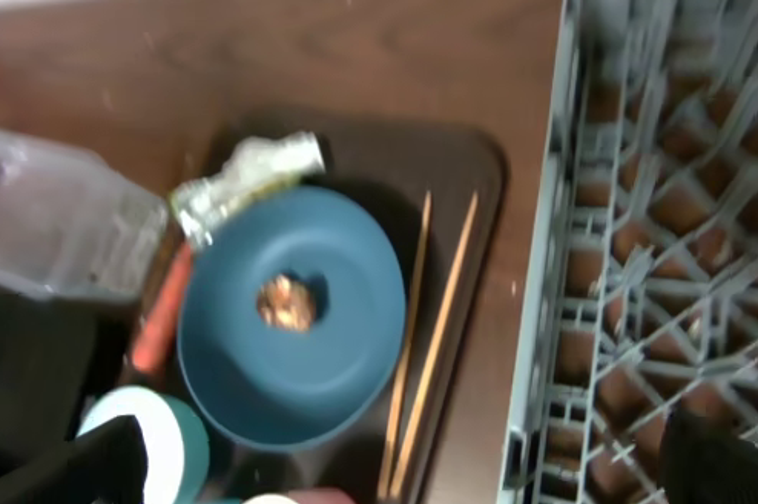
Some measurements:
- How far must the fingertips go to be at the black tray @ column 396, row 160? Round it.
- 37 centimeters
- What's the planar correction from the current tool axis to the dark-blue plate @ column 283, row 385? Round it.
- left 11 centimeters; down 19 centimeters
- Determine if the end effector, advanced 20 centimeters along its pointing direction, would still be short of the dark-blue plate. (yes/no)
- yes
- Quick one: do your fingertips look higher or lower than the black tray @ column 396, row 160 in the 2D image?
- lower
